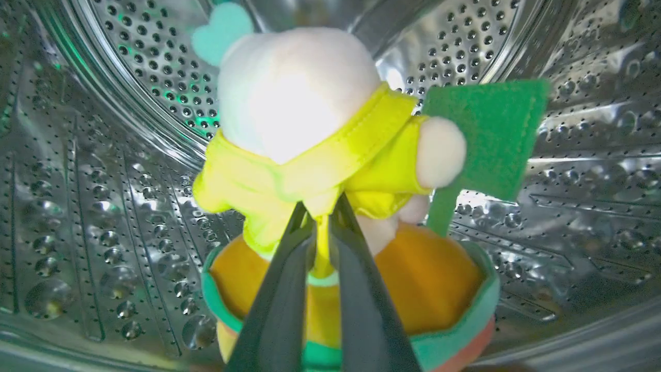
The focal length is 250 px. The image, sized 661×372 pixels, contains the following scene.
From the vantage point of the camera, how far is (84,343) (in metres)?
0.11

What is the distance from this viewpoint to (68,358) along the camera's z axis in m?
0.10

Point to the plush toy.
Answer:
(309, 135)
